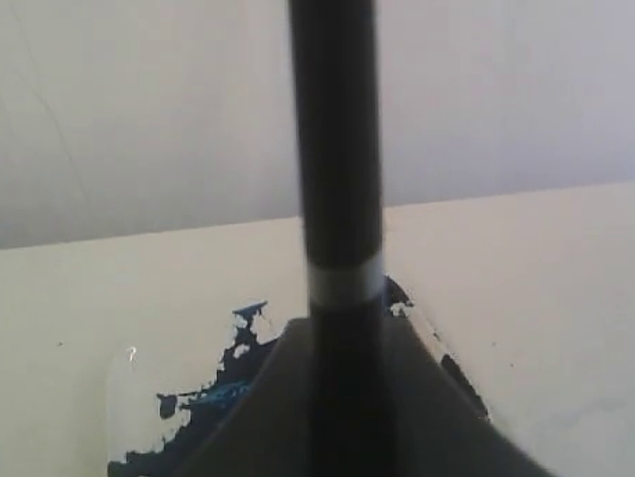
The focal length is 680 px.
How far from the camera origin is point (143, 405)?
1.663ft

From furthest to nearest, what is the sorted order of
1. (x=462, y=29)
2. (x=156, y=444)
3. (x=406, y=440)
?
(x=462, y=29), (x=156, y=444), (x=406, y=440)

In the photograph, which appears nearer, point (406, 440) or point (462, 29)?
point (406, 440)

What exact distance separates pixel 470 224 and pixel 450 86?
141 mm

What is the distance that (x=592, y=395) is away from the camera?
483 millimetres

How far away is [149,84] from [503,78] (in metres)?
0.347

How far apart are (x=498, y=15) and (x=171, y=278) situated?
389 mm

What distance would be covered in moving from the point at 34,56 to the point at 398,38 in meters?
0.337

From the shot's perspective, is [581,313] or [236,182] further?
[236,182]

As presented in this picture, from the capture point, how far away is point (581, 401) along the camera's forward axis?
1.574 ft

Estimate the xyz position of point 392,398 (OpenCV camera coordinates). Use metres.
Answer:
(0.010, 0.021, 0.093)

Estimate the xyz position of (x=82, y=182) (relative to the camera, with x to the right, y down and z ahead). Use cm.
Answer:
(-24.1, -5.8, 71.2)

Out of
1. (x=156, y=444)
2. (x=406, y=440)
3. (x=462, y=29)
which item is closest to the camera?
(x=406, y=440)

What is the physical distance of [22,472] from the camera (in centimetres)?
47.5

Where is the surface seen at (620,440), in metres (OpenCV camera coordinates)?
(0.197, 0.130, 0.454)

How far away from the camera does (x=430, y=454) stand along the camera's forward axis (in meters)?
0.077

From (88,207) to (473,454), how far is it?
705 millimetres

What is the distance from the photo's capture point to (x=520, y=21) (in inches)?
25.09

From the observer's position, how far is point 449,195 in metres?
0.747

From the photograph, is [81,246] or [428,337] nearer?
[428,337]

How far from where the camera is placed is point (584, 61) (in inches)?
26.28

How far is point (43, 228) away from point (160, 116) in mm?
188

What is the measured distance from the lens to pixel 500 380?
19.67 inches
